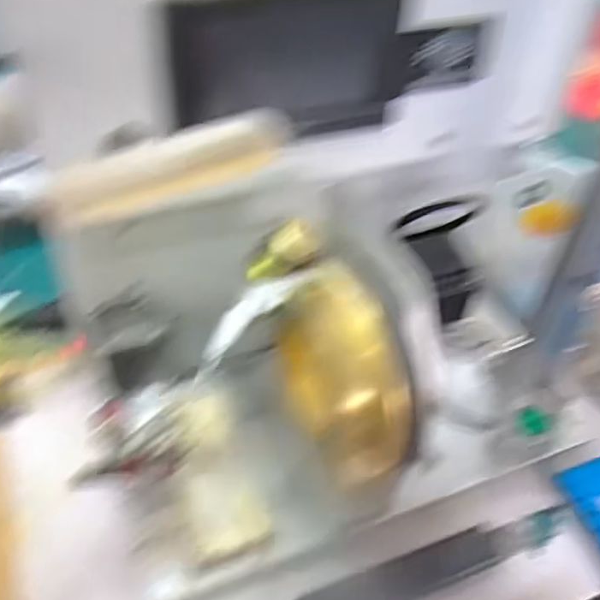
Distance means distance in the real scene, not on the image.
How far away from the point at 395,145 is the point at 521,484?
261 millimetres

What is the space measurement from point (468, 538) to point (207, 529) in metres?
0.177

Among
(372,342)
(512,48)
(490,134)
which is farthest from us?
(490,134)

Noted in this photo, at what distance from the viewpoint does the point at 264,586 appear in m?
0.403

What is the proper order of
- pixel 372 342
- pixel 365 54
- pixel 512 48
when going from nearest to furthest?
1. pixel 372 342
2. pixel 365 54
3. pixel 512 48

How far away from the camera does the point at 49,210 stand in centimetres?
22.4

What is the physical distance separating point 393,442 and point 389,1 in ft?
0.745

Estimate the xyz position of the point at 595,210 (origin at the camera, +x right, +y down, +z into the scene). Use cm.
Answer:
(18.3, -5.6, 40.1)

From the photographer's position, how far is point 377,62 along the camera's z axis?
1.168ft

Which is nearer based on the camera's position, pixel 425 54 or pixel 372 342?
pixel 372 342

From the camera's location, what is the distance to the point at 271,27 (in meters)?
0.318

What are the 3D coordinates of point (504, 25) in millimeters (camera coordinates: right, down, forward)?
(120, -162, 378)

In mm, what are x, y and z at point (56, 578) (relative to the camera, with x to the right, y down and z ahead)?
(-149, 171, 401)

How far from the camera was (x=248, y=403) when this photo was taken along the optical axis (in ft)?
1.538

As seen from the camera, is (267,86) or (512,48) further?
(512,48)

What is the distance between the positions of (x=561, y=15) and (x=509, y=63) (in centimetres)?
4.0

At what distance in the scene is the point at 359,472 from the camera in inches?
12.99

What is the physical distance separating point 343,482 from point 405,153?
20.8 cm

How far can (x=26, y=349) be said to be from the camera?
0.535 meters

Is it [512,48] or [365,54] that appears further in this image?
[512,48]

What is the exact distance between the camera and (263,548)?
0.411 meters

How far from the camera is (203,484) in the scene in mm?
428

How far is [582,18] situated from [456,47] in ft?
0.315
